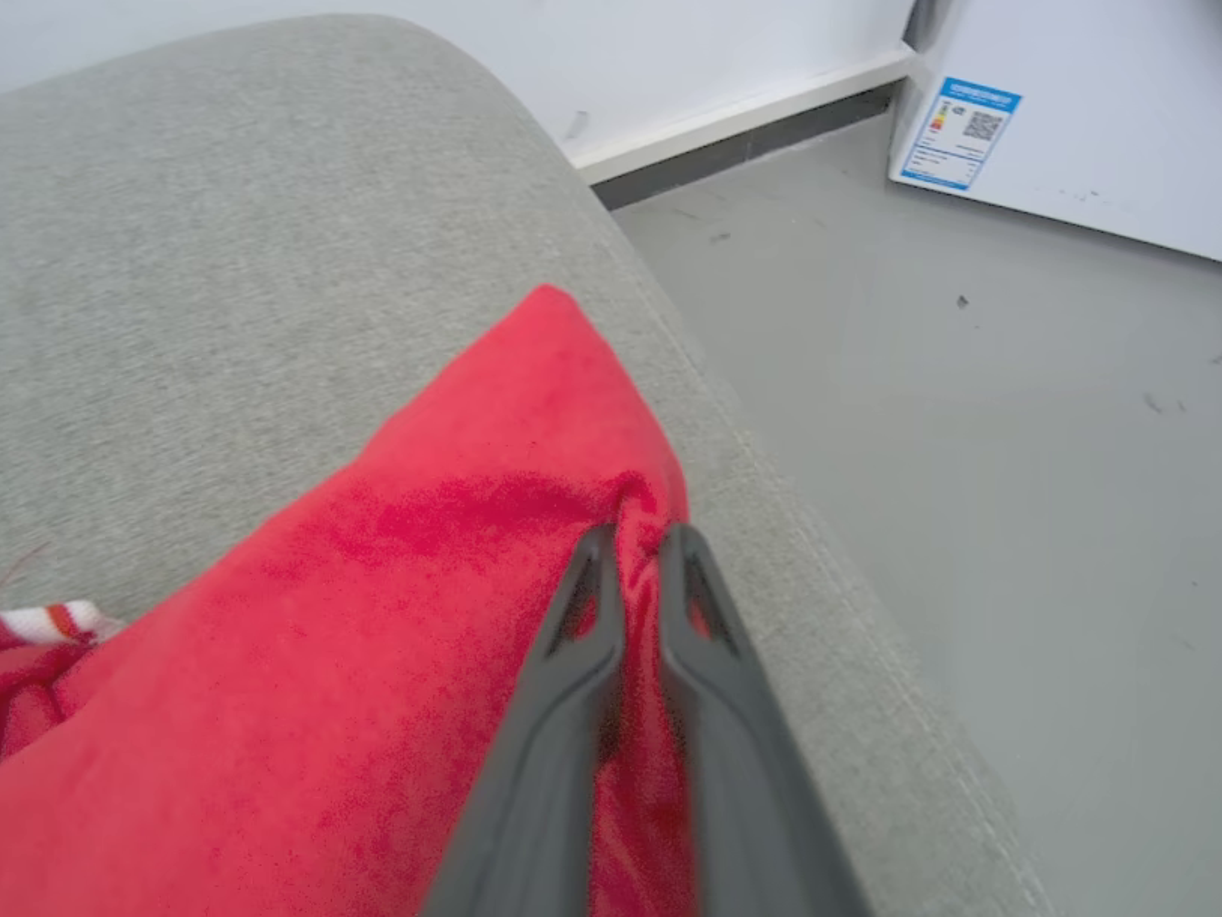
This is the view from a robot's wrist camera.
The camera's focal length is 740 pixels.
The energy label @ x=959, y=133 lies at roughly 73.5 cm from the camera.
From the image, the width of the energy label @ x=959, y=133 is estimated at 7.7 cm.
